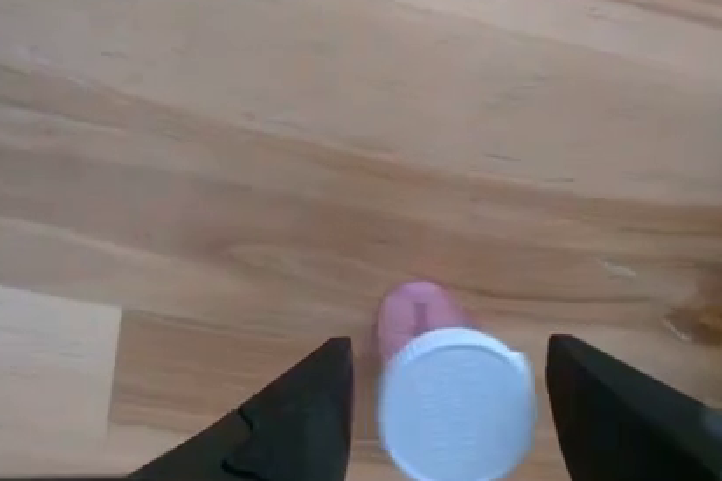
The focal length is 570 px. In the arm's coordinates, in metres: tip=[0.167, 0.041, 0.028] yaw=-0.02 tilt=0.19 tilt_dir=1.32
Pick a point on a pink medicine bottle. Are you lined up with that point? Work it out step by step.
Pink medicine bottle: pixel (450, 404)
Going straight down, the gripper lands at: (461, 357)
Offset right in the image ≈ -0.004 m
Offset up in the image ≈ -0.002 m
Image right, in the arm's axes = (cos(yaw), sin(yaw)) = (cos(-0.02), sin(-0.02)) = (1.000, -0.020)
Image up, in the arm's axes = (-sin(yaw), cos(yaw)) = (0.020, 1.000)
Move = offset right × image right + offset up × image up = -0.004 × (1.000, -0.020) + (-0.002) × (0.020, 1.000) = (-0.004, -0.002) m
New position = tip + move = (0.167, 0.041) + (-0.004, -0.002) = (0.163, 0.039) m
Length of the move = √((-0.004)² + (-0.002)²) = 0.004 m
Lined up (within 0.02 m)? 0.004 < 0.02, so yes
